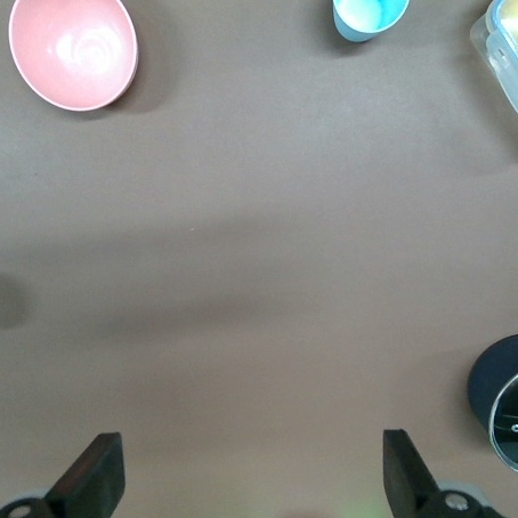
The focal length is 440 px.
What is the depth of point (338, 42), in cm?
51.0
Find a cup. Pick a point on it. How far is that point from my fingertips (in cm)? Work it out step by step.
Where the fingertips would meet: pixel (255, 436), depth ≈ 16.4 cm
Cup: pixel (362, 19), depth ≈ 49.9 cm
Ahead = object depth - fingertip depth = 49.9 - 16.4 = 33.5 cm
Right of the fingertips ≈ 9.9 cm
Down from the fingertips ≈ -35.1 cm
Total distance = √(ahead² + right² + down²) = √(33.5² + 9.9² + (-35.1)²) = 49.5 cm
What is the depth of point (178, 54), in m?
0.515
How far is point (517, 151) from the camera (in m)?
0.539
